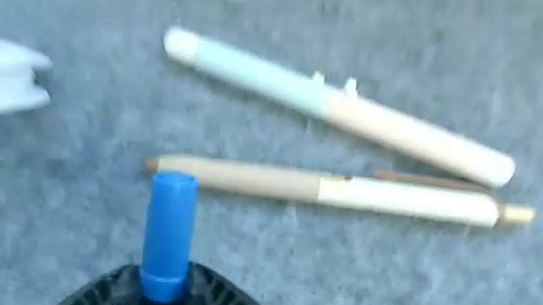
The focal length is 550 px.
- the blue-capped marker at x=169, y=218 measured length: 1.2 inches.
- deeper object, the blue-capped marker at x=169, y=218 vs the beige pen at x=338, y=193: The beige pen.
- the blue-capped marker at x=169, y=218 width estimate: 0.4 inches.
